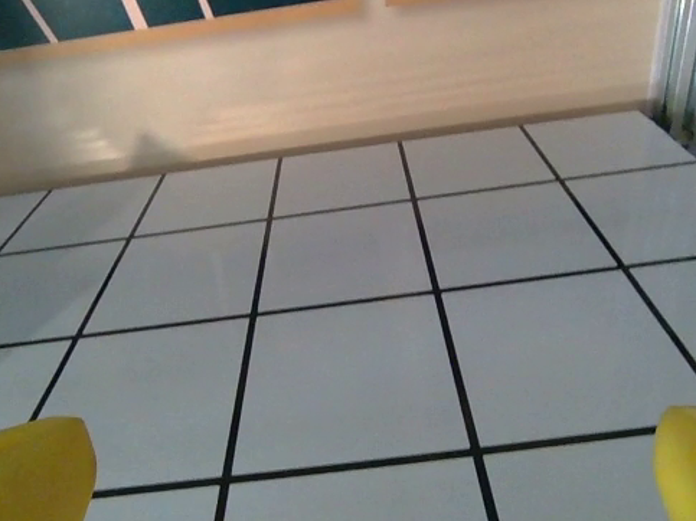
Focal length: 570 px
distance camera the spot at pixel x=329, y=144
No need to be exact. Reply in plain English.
The spot at pixel x=329, y=144 has a depth from the camera of 0.50 metres.
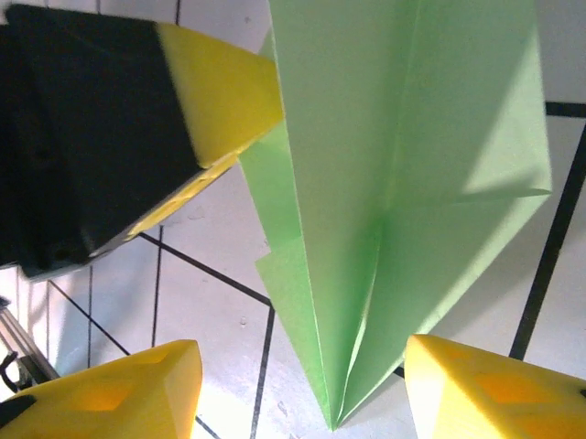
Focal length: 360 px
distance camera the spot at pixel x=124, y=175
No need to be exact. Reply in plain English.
The spot at pixel x=124, y=175 has a depth from the camera of 0.09 metres.
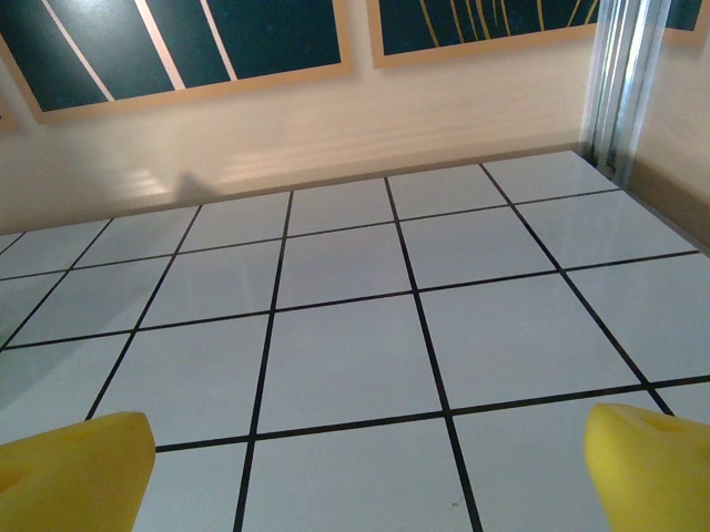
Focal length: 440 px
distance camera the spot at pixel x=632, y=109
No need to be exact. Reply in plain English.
The spot at pixel x=632, y=109 has a depth from the camera of 0.44 metres.
